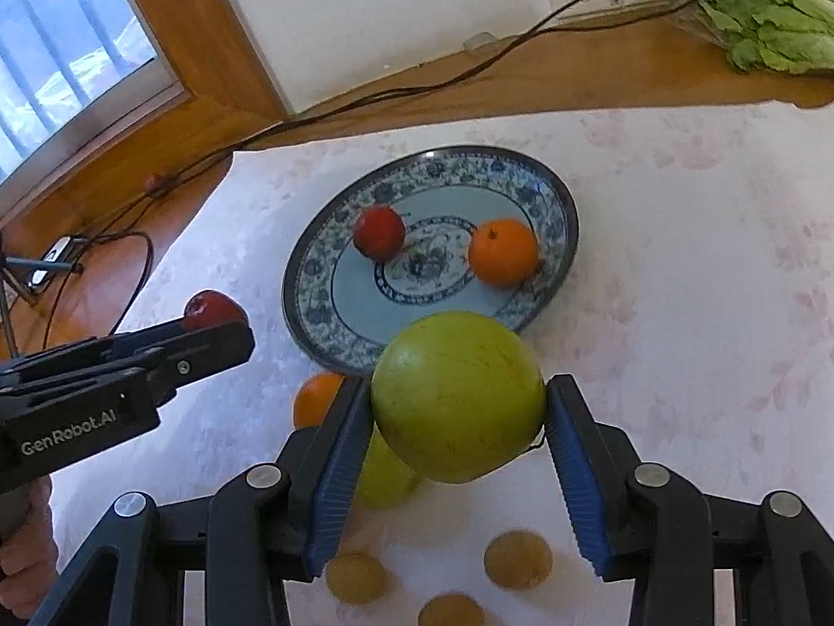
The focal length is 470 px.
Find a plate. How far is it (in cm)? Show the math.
Location: (323, 311)
Edge pixels: (281, 295), (576, 211)
Size in the image = sqrt((576 - 281)**2 + (295 - 211)**2) = 307 px
Real size ~ 17.7 cm
Distance from the camera = focal length * real size / size in the image = 470 * 17.7 / 307 = 27.1 cm
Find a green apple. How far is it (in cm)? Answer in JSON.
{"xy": [457, 394], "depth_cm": 10.3}
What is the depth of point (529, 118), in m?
0.358
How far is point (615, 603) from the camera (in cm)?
13.4
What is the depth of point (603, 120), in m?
0.329
